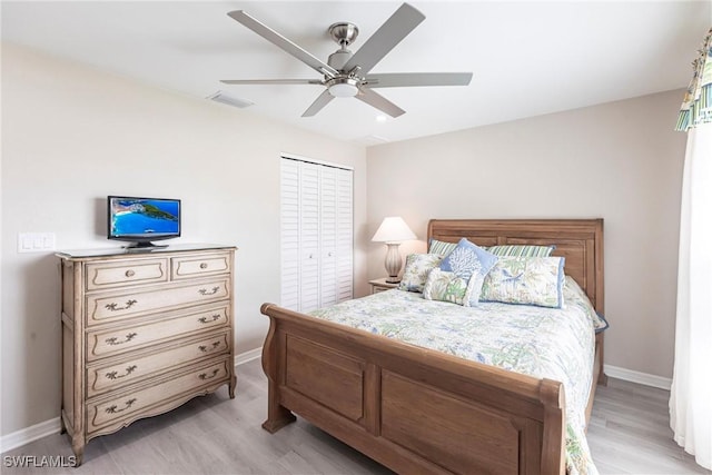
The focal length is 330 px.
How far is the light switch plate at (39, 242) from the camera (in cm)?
212.3
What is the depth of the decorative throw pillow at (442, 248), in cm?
350.0
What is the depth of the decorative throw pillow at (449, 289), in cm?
264.8
